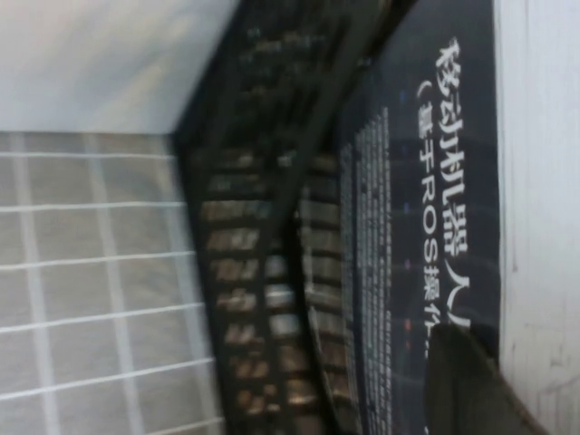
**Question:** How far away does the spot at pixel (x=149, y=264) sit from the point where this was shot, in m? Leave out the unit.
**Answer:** 0.419

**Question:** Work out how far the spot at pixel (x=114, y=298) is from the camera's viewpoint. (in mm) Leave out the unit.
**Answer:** 397

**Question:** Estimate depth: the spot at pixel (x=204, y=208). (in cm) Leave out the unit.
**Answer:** 41.3

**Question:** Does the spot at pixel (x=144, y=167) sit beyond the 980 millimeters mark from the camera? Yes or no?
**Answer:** No

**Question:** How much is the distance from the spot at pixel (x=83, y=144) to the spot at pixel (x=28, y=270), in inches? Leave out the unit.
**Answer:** 4.4

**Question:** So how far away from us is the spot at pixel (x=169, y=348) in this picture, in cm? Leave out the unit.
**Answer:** 39.9

